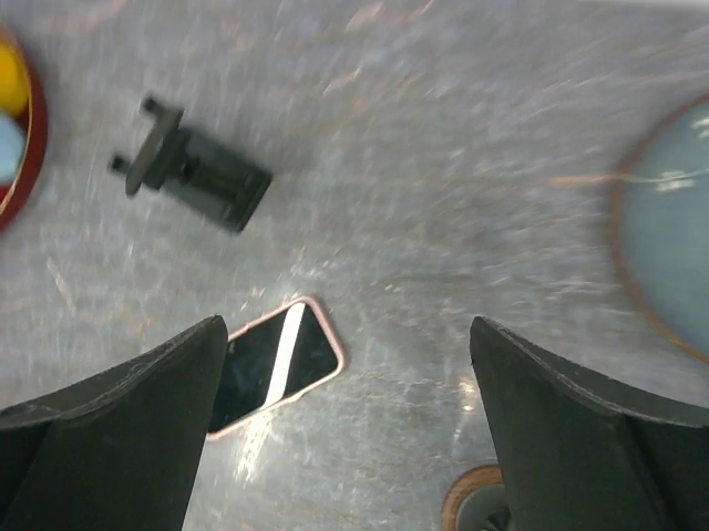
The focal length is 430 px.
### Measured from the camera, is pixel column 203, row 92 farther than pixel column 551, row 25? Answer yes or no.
Yes

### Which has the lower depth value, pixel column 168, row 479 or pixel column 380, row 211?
Pixel column 168, row 479

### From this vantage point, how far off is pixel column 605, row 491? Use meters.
Approx. 0.071 metres

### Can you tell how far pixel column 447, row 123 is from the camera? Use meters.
Approx. 0.381 metres

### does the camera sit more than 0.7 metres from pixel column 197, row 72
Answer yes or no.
No

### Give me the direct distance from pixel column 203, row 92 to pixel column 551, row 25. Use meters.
Approx. 0.330 metres

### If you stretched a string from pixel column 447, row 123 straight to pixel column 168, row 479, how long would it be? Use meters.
Approx. 0.354 metres

